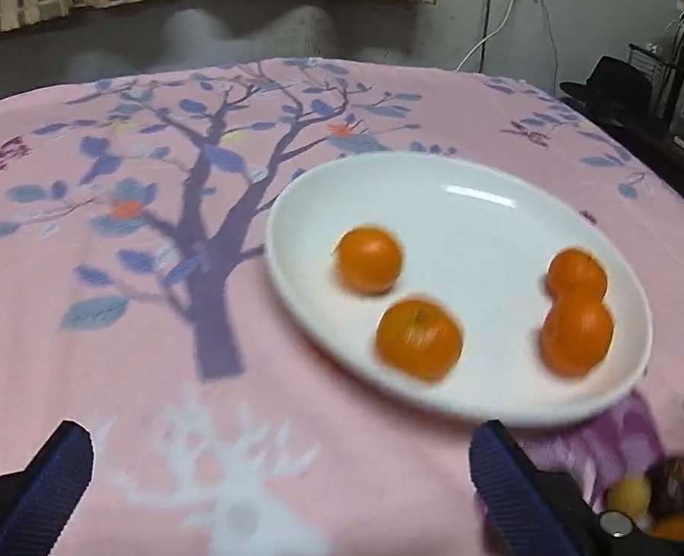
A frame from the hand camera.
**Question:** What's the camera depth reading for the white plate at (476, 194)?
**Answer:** 37 cm

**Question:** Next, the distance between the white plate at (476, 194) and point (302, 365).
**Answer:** 22 cm

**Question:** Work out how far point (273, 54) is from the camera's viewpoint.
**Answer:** 99 cm

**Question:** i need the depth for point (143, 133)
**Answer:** 41 cm

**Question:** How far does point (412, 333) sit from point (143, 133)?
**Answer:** 35 cm

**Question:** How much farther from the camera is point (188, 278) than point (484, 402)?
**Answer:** 5 cm

